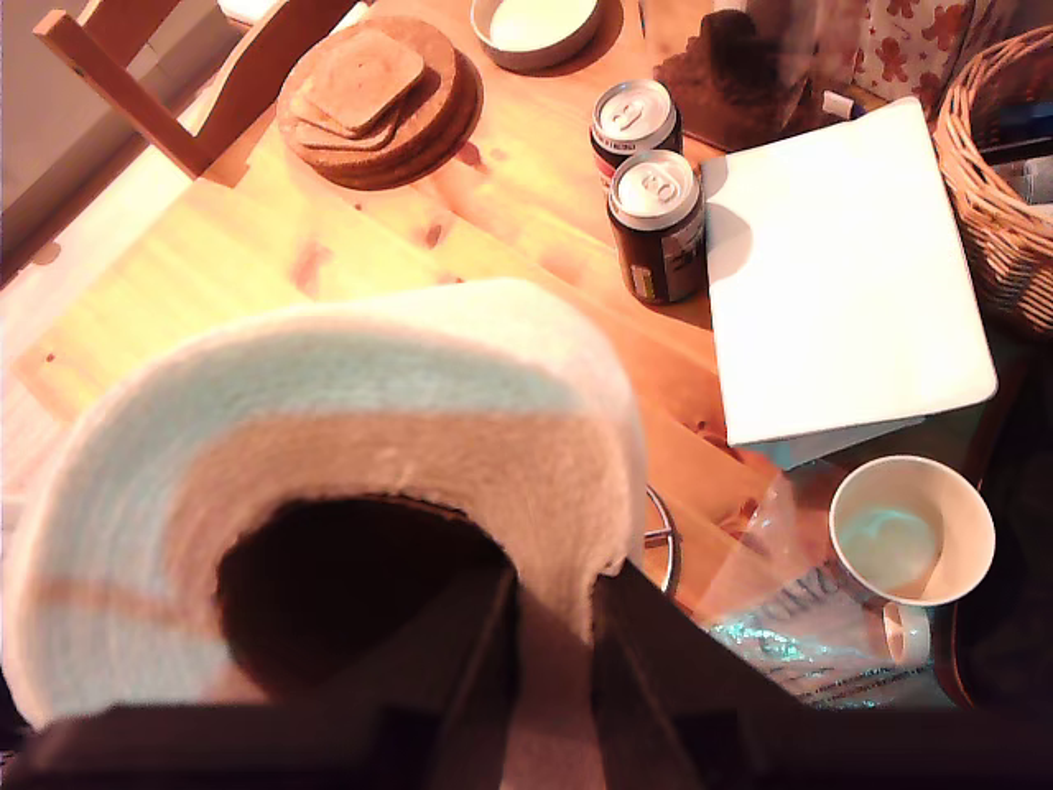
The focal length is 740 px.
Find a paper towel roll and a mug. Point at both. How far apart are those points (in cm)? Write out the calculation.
Paper towel roll: pixel (477, 399), depth ~ 10.4 cm
Mug: pixel (912, 530), depth ~ 45.6 cm
Difference in the image plane ~ 25.0 cm
Depth difference = 45.6 - 10.4 = 35.2 cm
Distance = sqrt(difference in the image plane**2 + depth difference**2) = sqrt(25.0**2 + 35.2**2) = 43.2 cm
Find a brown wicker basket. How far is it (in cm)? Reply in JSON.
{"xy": [1007, 237], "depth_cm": 43.5}
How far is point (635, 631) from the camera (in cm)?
9.4
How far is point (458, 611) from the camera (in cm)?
10.0
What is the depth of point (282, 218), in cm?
72.2
